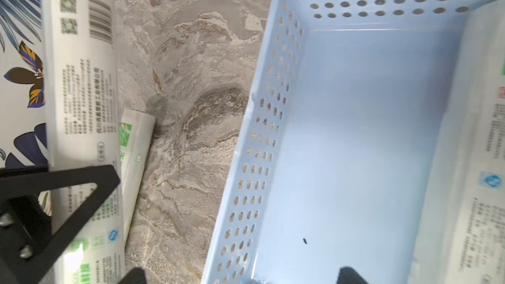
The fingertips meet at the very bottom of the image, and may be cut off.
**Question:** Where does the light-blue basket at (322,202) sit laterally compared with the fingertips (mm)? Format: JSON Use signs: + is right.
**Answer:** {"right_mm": 79}

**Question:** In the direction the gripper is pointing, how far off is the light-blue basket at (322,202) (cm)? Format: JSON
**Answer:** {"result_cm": 14.0}

